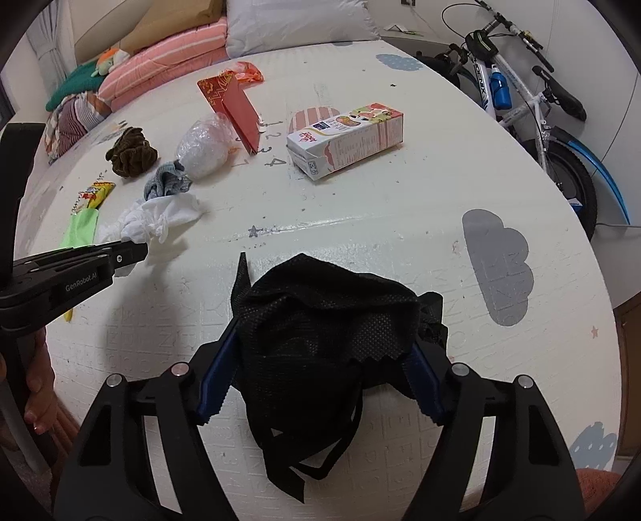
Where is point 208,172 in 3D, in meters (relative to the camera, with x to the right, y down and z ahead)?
(-0.126, -0.096, 0.247)

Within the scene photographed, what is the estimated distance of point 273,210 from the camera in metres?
0.220

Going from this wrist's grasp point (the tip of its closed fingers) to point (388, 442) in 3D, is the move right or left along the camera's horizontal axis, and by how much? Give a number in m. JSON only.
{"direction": "right", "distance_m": 0.043}

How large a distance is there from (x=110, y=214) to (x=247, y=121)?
241 mm

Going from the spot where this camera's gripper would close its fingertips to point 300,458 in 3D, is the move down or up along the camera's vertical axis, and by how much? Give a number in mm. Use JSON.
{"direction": "down", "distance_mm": 76}

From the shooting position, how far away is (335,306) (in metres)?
0.096

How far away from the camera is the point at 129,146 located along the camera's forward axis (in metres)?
0.259

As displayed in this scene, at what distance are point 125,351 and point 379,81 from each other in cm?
54.1

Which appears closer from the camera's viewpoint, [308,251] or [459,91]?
[308,251]

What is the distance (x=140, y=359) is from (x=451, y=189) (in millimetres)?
328

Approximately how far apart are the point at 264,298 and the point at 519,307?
0.189 meters

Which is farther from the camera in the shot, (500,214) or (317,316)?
(500,214)

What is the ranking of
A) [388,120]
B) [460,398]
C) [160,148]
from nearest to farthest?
[460,398] < [388,120] < [160,148]

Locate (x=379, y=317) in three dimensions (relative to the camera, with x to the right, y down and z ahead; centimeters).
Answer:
(2.4, 2.4, 9.5)

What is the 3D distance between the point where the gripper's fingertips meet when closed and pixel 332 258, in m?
0.069

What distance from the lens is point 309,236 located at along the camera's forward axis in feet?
0.657

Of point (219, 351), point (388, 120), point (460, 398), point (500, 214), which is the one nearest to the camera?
point (460, 398)

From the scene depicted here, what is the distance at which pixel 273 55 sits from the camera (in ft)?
1.786

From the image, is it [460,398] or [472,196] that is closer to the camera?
[460,398]

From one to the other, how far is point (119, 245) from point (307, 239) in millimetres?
155

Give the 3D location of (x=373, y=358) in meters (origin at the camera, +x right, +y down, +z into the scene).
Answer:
(0.021, 0.040, 0.090)

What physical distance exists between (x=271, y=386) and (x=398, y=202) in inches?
7.06

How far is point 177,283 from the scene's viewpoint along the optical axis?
190 mm

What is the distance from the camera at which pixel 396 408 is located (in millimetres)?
134

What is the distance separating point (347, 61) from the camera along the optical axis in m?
0.442

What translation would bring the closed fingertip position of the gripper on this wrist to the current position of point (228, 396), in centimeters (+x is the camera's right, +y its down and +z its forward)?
(-6.6, 6.2, 1.8)

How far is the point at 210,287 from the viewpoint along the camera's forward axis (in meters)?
0.186
